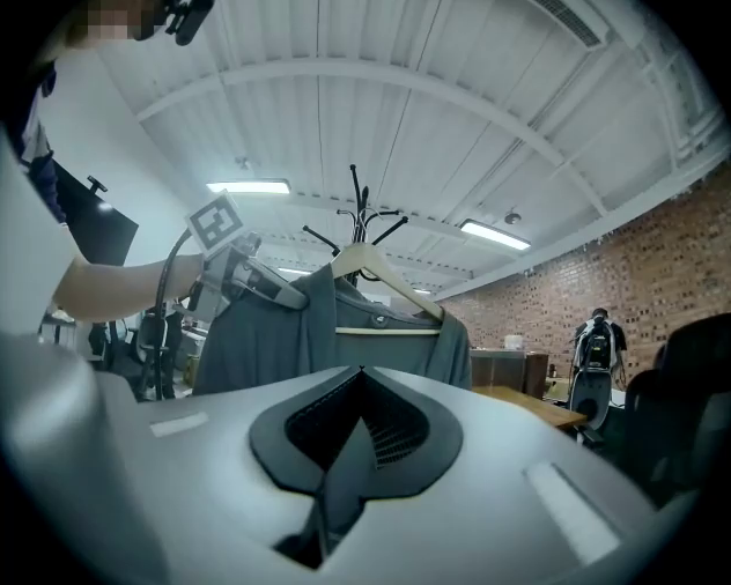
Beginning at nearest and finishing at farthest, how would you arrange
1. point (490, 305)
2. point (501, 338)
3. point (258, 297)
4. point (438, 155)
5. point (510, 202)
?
point (258, 297), point (438, 155), point (510, 202), point (501, 338), point (490, 305)

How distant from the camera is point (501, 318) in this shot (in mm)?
2888

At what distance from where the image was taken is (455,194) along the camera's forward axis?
1.87 metres

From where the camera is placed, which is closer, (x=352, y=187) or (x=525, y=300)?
(x=352, y=187)

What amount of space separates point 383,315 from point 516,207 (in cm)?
276.6

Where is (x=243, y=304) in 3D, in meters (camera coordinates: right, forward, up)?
(-0.167, 0.210, -0.018)

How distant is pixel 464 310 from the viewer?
4.10m

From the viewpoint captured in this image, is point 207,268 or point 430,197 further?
point 430,197

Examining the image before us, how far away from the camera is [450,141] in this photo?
1.22m

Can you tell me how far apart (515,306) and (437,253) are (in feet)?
5.99

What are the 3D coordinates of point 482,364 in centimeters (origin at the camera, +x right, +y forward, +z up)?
(126.6, 161.2, -79.1)

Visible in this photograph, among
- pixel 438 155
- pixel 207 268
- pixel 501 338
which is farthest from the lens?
pixel 501 338

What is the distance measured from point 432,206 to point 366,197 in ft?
6.37

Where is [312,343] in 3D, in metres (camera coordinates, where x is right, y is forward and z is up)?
(-0.069, 0.220, -0.068)

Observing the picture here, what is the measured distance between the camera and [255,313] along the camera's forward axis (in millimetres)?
213

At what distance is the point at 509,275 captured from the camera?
276.9cm

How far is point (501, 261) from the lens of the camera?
10.604 feet

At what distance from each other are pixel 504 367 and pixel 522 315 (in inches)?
62.45

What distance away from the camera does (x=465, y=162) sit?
55.14 inches

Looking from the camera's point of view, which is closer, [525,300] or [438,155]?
[438,155]

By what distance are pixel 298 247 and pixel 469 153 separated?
3.43 m

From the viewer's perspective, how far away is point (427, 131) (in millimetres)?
1175

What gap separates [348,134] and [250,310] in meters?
1.91
